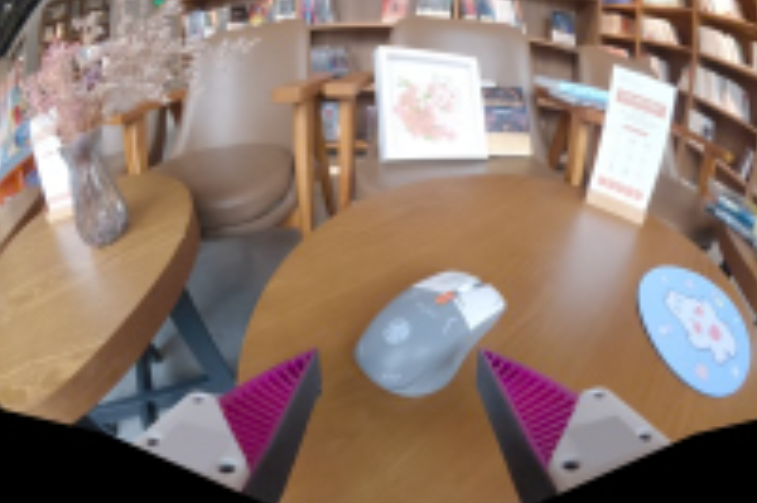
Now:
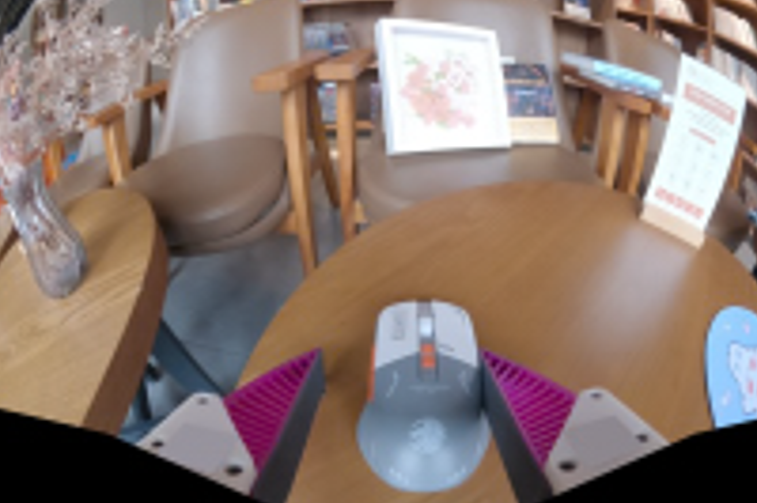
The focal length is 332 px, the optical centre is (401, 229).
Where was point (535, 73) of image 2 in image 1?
[513, 95]
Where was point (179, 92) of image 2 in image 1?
[196, 102]
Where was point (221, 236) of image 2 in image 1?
[236, 222]
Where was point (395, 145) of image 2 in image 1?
[387, 153]
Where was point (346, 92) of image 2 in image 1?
[347, 108]
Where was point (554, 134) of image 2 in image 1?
[527, 148]
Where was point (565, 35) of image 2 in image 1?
[552, 62]
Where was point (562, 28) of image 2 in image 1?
[548, 55]
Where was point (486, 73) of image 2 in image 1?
[467, 95]
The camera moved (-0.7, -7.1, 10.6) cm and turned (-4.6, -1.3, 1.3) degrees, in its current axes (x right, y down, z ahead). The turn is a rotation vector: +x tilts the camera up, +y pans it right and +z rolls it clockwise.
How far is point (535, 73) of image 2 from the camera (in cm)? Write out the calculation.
Same point in image 1: (513, 95)
Lens distortion: too large to triangulate
Depth by eye: about 72.7 cm
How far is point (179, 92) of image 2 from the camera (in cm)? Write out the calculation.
Same point in image 1: (196, 102)
Lens distortion: too large to triangulate
Depth by eye: about 77.2 cm
